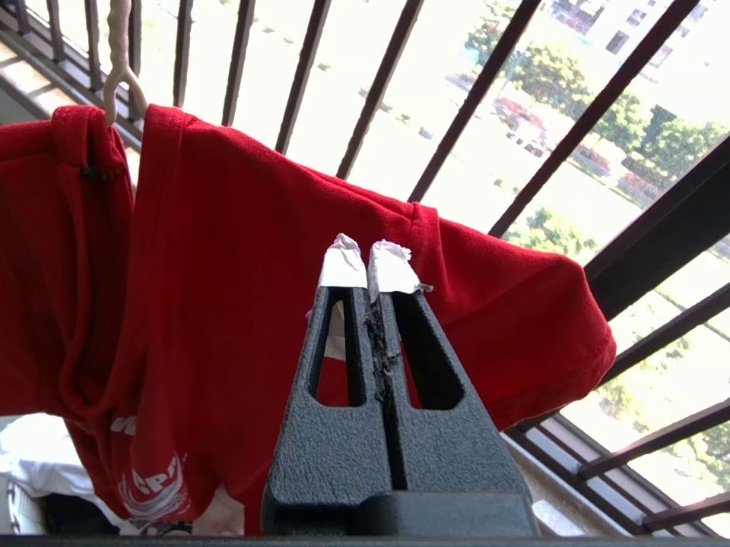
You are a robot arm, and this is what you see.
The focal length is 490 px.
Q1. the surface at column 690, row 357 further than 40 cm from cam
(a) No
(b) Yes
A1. (b)

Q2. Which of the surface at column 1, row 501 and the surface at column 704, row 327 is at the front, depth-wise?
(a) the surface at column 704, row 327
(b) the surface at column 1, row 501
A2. (a)

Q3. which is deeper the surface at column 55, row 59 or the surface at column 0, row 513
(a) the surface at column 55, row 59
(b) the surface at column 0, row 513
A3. (a)

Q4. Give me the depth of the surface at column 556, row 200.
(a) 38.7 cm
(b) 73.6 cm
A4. (b)

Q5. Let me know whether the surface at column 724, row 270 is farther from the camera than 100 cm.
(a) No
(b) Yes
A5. (a)

